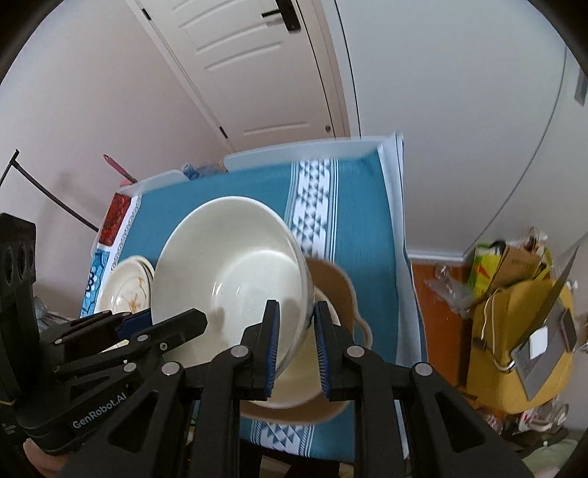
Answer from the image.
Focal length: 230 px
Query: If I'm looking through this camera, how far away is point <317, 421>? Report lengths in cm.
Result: 14.4 cm.
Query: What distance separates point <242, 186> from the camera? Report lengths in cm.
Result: 37.9 cm.
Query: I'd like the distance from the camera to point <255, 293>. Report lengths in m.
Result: 0.163 m.
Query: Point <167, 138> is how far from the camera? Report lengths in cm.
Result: 107.2 cm.
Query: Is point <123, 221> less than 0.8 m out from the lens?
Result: Yes.
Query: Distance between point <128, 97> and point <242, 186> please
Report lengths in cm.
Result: 109.8 cm.
